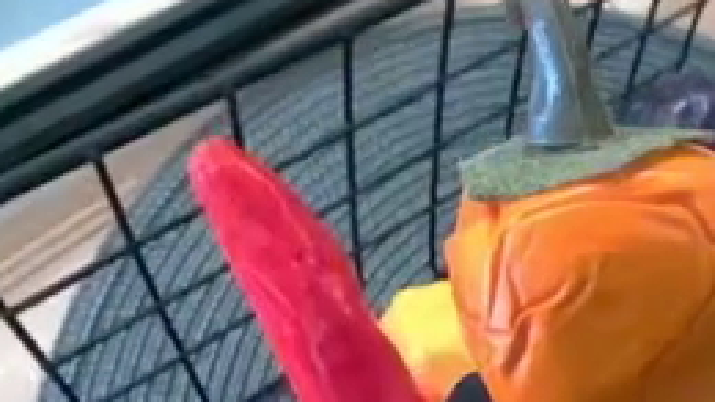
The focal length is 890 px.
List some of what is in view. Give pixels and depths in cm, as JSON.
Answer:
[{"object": "orange pepper", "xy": [606, 318], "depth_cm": 7.8}, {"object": "long red pepper", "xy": [301, 304], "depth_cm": 20.8}]

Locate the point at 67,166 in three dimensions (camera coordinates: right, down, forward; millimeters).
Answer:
(-55, -6, 191)

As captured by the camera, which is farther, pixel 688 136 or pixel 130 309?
pixel 130 309

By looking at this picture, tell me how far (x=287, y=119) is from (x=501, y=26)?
0.093 m

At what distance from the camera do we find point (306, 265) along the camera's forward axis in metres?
0.208

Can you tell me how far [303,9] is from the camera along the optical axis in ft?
1.147

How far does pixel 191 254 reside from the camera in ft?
1.012

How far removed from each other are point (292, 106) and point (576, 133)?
0.249m

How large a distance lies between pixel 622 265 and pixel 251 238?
0.134 meters

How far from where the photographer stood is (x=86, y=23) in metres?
0.340

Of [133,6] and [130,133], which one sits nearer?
[130,133]

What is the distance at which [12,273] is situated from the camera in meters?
0.306

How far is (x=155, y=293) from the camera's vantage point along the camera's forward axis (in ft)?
0.918

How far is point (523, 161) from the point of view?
91 millimetres

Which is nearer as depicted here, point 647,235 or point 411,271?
point 647,235

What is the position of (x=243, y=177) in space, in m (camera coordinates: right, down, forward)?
(-0.023, -0.005, 0.202)

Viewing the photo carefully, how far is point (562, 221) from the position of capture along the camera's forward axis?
8.0 centimetres

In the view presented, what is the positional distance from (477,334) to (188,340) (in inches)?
8.73
